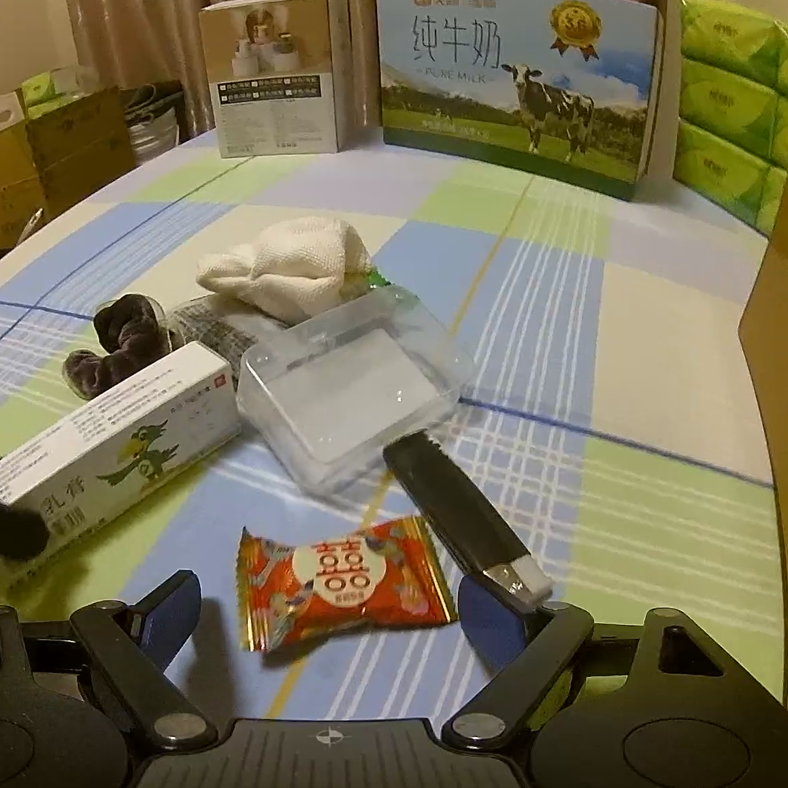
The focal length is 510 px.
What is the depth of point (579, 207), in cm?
36.4
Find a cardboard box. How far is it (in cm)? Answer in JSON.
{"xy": [279, 56], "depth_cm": 39.2}
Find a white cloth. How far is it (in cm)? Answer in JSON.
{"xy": [305, 265], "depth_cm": 21.4}
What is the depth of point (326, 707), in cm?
14.3
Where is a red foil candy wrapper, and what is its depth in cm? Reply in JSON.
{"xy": [381, 575], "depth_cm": 15.8}
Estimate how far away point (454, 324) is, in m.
0.26
